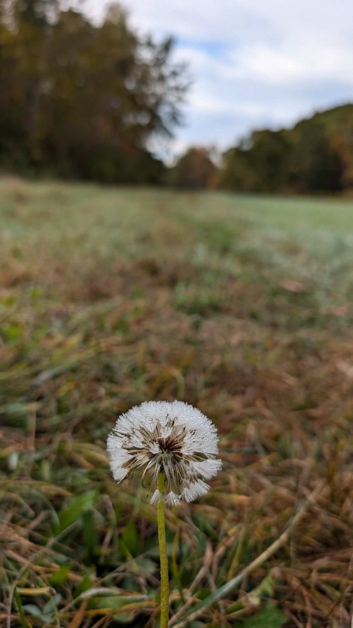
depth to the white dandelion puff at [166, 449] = 21.6 cm
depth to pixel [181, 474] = 21.7 cm
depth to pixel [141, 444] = 21.8 cm
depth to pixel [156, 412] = 21.8 cm
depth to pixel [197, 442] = 21.7 cm
